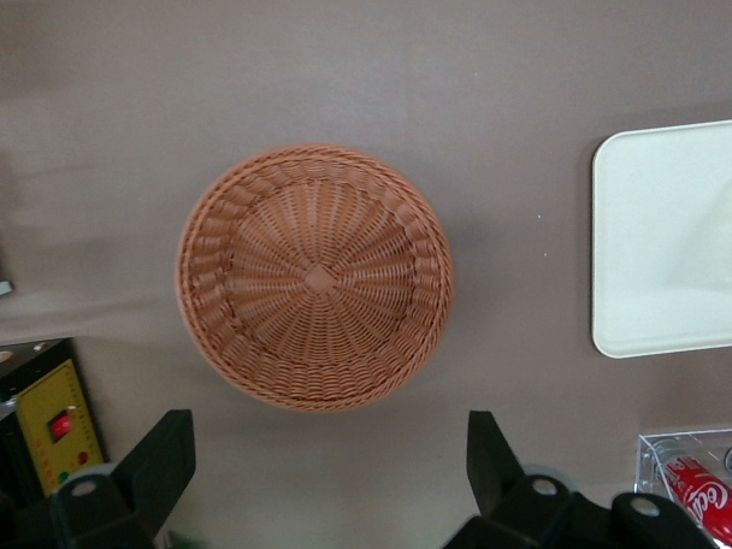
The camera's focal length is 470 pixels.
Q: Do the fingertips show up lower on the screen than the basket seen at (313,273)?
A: yes
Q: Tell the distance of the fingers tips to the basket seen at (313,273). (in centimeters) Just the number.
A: 37.7
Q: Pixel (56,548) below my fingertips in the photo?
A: yes
